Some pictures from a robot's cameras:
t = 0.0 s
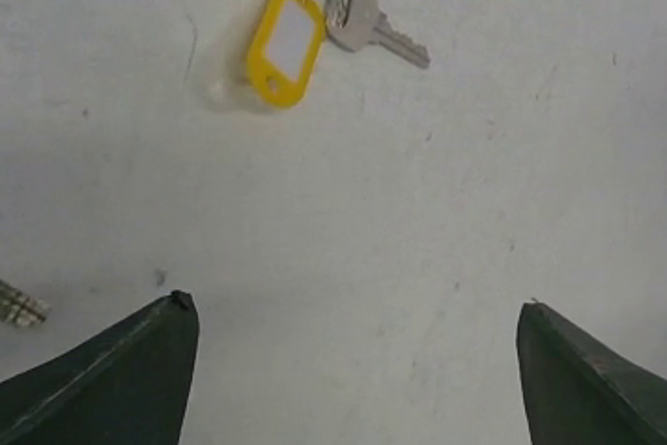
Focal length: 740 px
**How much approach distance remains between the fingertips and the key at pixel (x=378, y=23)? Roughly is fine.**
About 0.14 metres

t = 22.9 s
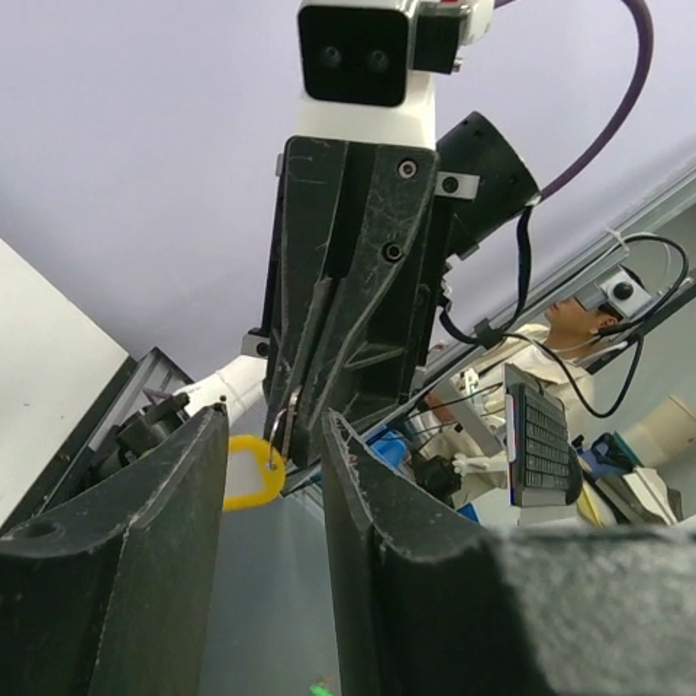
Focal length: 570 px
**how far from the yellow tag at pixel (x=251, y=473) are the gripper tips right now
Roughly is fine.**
About 0.02 metres

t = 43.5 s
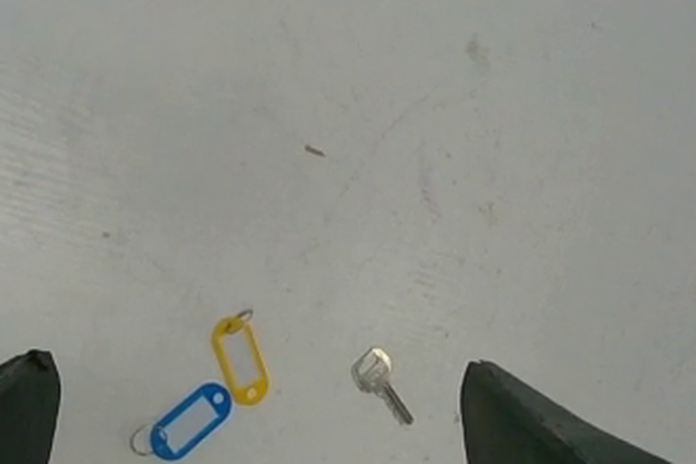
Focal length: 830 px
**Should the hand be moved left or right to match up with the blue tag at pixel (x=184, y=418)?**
Left

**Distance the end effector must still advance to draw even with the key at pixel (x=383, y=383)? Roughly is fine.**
About 0.18 metres

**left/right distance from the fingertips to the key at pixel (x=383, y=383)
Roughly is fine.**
0.06 metres right

